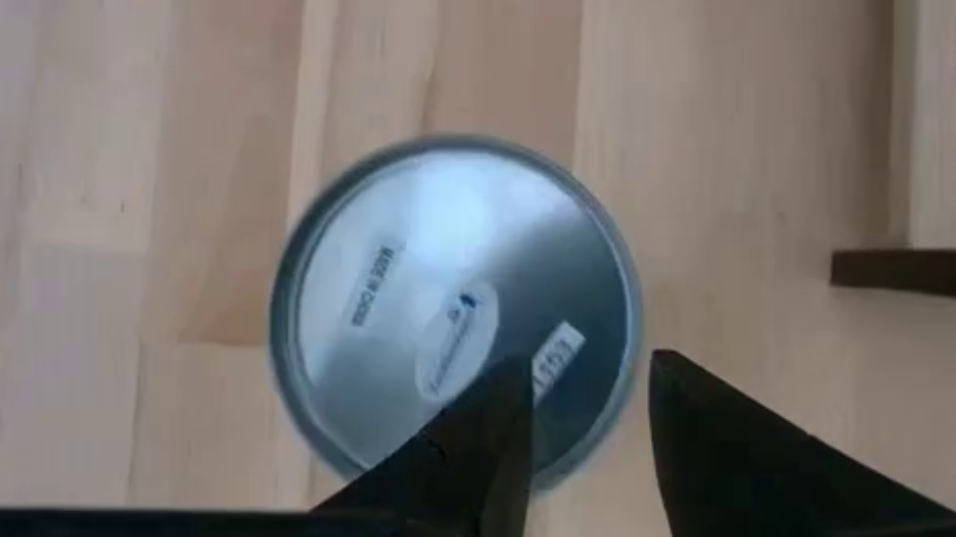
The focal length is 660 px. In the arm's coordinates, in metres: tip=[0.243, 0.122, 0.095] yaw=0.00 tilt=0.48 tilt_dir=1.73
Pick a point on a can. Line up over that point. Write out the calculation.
Can: pixel (454, 262)
Going straight down, the gripper lands at: (587, 371)
Gap right in the image ≈ -0.024 m
Gap up in the image ≈ 0.020 m
Image right, in the arm's axes = (cos(yaw), sin(yaw)) = (cos(0.00), sin(0.00)) = (1.000, 0.000)
Image up, in the arm's axes = (-sin(yaw), cos(yaw)) = (0.000, 1.000)
Move = gap right · image right + gap up · image up = -0.024 · (1.000, 0.000) + 0.020 · (0.000, 1.000) = (-0.024, 0.020) m
Target = tip + move = (0.243, 0.122) + (-0.024, 0.020) = (0.219, 0.142) m
Length of the move = √((-0.024)² + 0.020²) = 0.031 m
Lined up before moving (within 0.02 m)? 0.031 ≥ 0.02, so no
